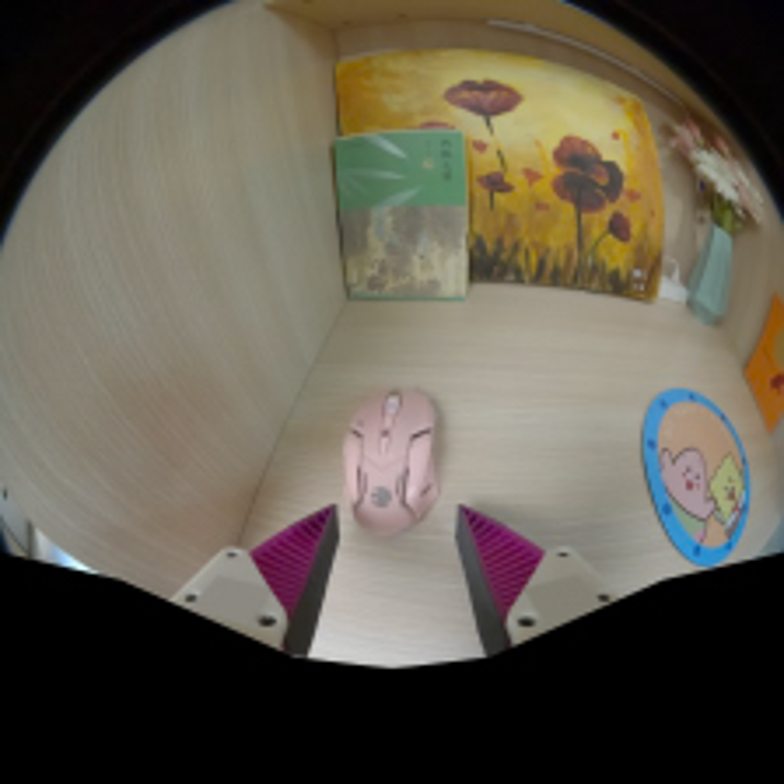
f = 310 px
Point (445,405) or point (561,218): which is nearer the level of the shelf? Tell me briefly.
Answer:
Of point (445,405) and point (561,218), point (445,405) is lower.
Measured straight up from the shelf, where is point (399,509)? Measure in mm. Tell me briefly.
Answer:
Point (399,509) is 24mm above the shelf.
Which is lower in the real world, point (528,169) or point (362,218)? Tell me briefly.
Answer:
The one that's lower is point (362,218).
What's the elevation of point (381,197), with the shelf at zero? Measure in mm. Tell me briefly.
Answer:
Measured up from the shelf, point (381,197) is at 141mm.
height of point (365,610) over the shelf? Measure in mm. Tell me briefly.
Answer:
Measured up from the shelf, point (365,610) is at 0mm.
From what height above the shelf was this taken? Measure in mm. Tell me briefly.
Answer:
The lens's height over the shelf is 211mm.
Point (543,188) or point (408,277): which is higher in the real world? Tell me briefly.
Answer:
Of point (543,188) and point (408,277), point (543,188) is higher.
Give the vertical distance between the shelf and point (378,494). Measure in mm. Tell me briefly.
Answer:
Relative to the shelf, the height of point (378,494) is 30mm.
